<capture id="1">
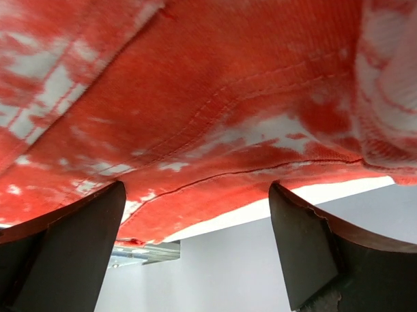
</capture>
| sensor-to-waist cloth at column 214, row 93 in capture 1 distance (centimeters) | 8.7 |
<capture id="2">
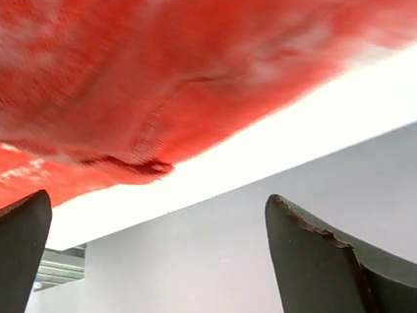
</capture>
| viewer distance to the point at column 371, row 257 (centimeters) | 8.6 |
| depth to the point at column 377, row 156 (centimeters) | 22.8 |
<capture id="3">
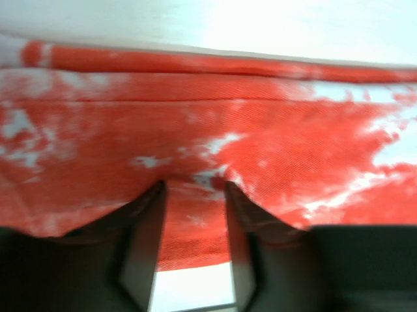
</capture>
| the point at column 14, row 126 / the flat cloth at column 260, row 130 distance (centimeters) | 10.0 |
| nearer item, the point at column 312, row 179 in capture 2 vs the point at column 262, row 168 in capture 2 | point at column 262, row 168 in capture 2 |
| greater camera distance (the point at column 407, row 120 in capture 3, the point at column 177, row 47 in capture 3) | point at column 407, row 120 in capture 3 |
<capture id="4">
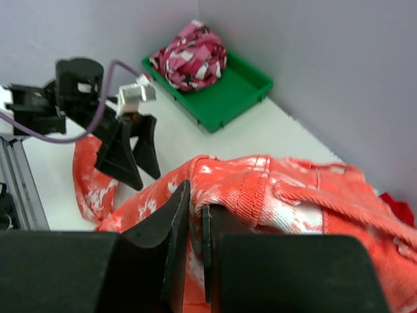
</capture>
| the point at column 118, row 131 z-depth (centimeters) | 41.2 |
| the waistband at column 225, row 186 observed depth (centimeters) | 11.9 |
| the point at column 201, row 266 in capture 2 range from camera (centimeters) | 28.4 |
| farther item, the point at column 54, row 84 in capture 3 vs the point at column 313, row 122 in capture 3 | point at column 313, row 122 in capture 3 |
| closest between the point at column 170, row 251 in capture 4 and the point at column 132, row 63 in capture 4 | point at column 170, row 251 in capture 4 |
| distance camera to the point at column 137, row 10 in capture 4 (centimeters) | 74.1 |
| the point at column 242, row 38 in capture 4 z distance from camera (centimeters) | 75.3 |
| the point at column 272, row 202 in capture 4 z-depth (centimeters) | 11.6 |
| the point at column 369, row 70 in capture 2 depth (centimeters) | 14.2 |
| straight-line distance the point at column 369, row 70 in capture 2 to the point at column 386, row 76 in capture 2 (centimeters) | 0.9 |
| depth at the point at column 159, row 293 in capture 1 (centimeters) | 36.6 |
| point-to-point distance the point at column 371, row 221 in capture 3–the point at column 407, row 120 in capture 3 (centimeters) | 11.6 |
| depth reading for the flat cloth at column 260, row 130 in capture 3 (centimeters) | 12.5 |
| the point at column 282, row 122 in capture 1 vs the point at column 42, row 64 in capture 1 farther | point at column 282, row 122 in capture 1 |
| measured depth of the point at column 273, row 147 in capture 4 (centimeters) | 69.7 |
